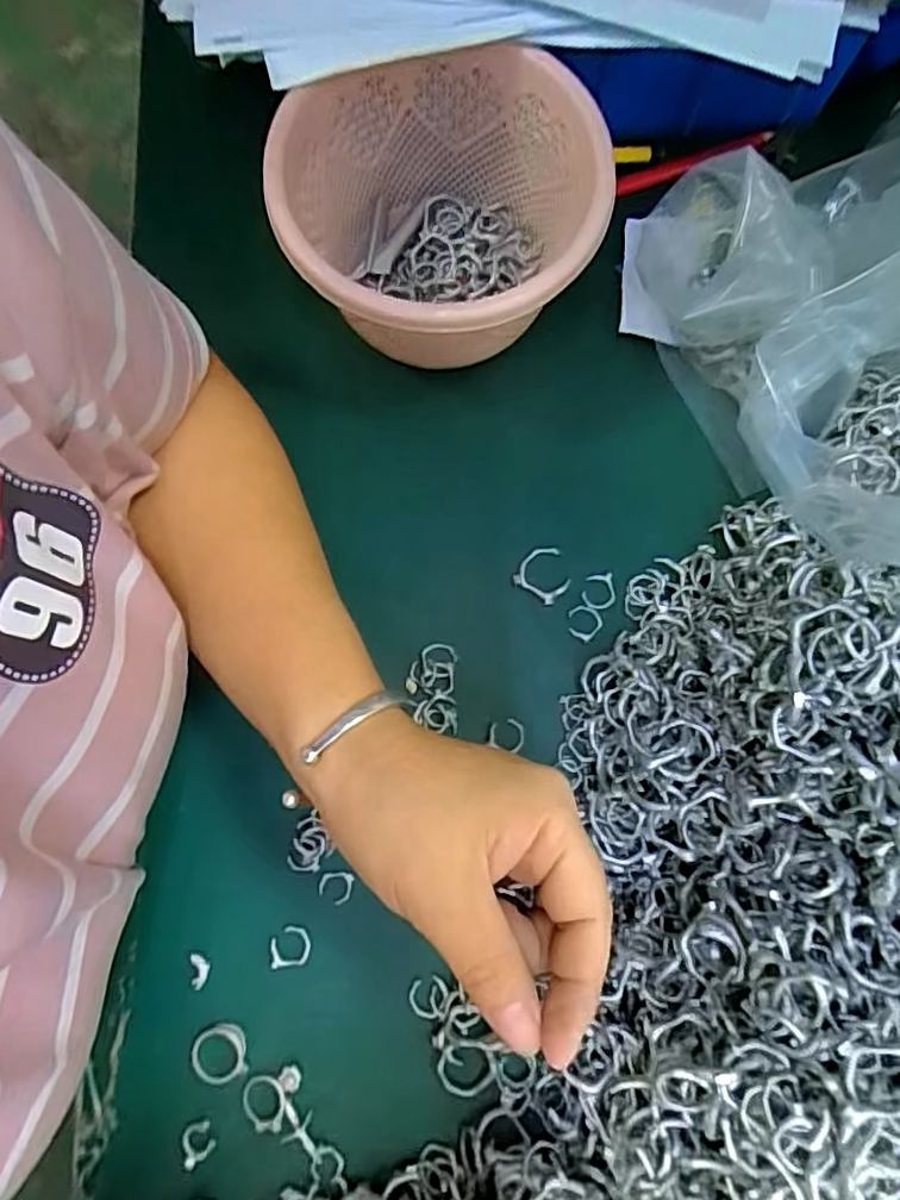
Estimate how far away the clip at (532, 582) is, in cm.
34.6
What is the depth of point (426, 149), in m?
0.289
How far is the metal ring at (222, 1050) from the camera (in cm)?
29.8
